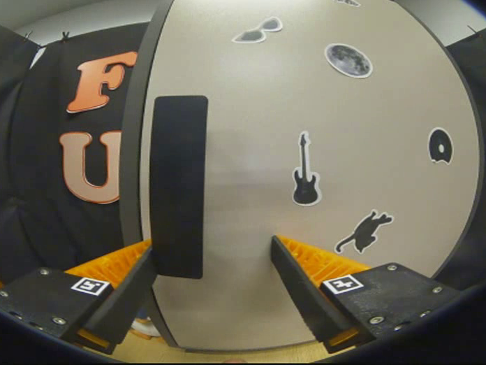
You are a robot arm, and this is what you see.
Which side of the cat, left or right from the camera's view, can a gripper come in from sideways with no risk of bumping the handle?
Right

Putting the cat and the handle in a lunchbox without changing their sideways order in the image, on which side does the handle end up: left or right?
Left

